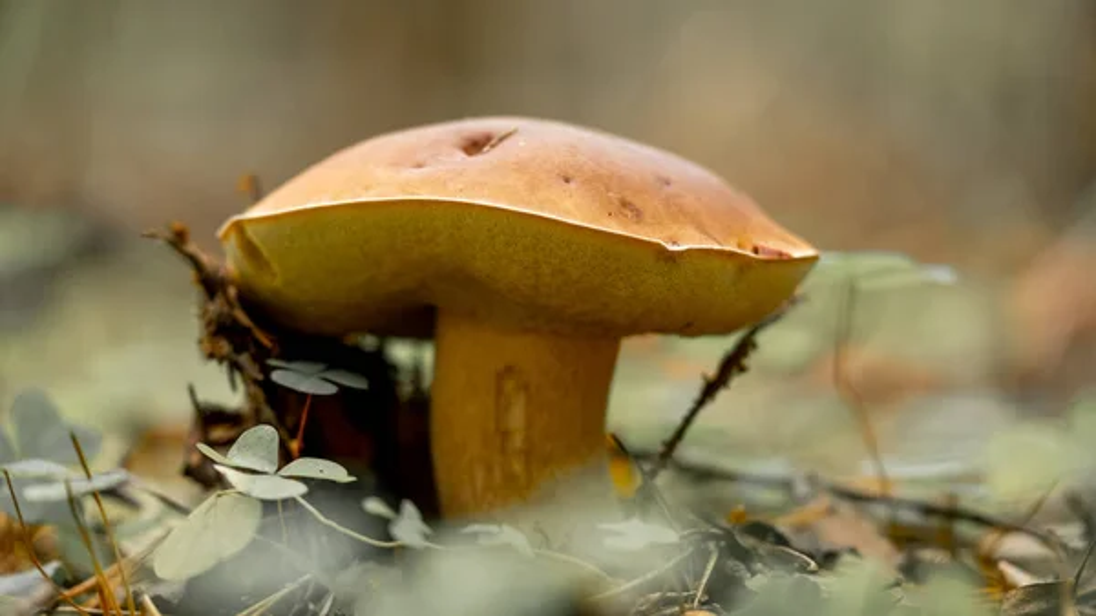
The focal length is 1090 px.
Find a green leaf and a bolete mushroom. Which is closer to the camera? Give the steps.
Green leaf: pixel (209, 536), depth ≈ 16.3 cm
Bolete mushroom: pixel (510, 276), depth ≈ 18.4 cm
Compare the depths: 16.3 < 18.4
Closer to the camera: green leaf
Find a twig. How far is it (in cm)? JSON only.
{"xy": [855, 498], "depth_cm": 25.3}
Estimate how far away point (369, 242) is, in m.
0.182
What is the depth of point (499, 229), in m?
0.173
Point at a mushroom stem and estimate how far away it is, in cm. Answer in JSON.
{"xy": [517, 415], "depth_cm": 21.4}
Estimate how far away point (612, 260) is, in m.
0.177
